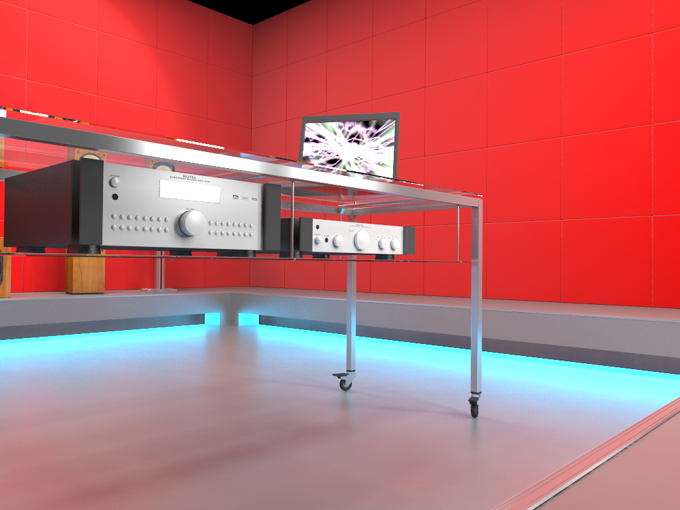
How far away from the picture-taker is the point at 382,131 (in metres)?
1.95

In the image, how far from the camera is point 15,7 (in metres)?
4.10

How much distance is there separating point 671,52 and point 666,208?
0.84 metres

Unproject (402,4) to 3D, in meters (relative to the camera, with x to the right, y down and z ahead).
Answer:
(0.46, -1.87, 4.41)

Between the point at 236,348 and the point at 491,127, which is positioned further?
the point at 491,127

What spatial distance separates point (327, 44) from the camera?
4.93 meters

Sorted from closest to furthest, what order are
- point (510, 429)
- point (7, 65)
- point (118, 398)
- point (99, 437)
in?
point (99, 437), point (510, 429), point (118, 398), point (7, 65)

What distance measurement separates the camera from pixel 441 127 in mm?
4153

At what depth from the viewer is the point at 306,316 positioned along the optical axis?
153 inches

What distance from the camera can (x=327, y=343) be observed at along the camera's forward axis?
137 inches

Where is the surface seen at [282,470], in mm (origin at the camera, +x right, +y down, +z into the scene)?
(-130, 487, 1332)

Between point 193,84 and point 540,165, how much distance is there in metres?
3.08

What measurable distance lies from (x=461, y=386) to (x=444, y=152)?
223cm

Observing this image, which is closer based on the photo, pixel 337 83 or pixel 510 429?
pixel 510 429

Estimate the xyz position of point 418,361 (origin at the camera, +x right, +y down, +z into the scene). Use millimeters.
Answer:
(379, 517, 2857)

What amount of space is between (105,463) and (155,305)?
2742mm

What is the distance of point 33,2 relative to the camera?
4.19 metres

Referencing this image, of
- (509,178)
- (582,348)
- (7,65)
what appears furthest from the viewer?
(7,65)

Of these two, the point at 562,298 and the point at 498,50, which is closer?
the point at 562,298

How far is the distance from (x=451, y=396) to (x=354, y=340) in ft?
1.31

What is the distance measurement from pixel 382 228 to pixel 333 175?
0.86ft

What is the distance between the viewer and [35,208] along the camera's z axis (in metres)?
1.09

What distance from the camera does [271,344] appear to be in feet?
11.1
